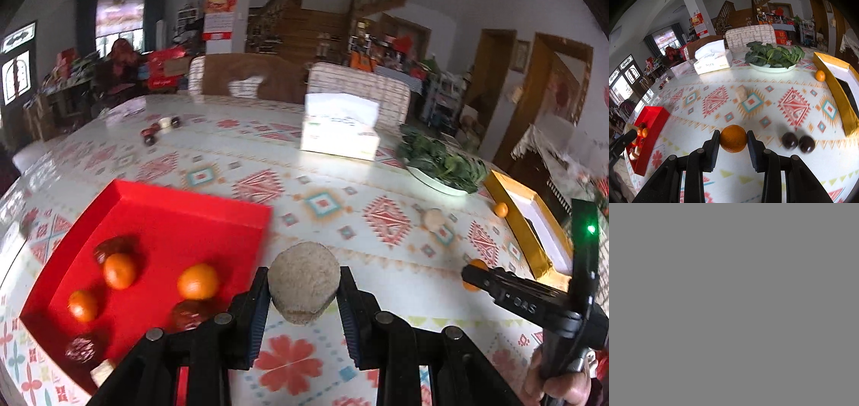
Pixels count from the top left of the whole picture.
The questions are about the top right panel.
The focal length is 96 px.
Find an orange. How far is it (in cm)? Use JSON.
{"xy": [733, 138], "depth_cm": 10.6}
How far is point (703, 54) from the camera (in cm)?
32.6
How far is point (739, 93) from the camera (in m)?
0.186
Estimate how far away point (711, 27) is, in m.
1.887
